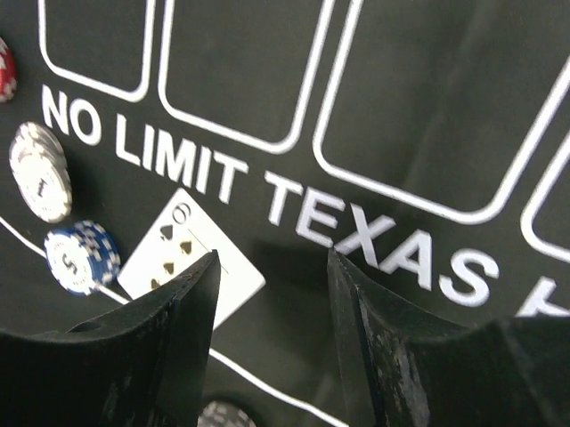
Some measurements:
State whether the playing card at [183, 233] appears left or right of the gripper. left
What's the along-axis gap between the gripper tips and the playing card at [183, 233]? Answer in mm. approx. 30 mm
